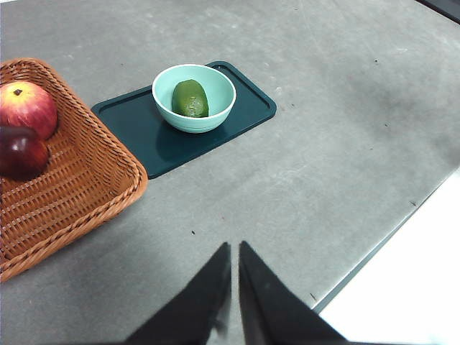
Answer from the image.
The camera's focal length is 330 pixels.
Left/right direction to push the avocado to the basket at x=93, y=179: left.
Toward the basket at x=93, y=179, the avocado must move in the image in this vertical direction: down.
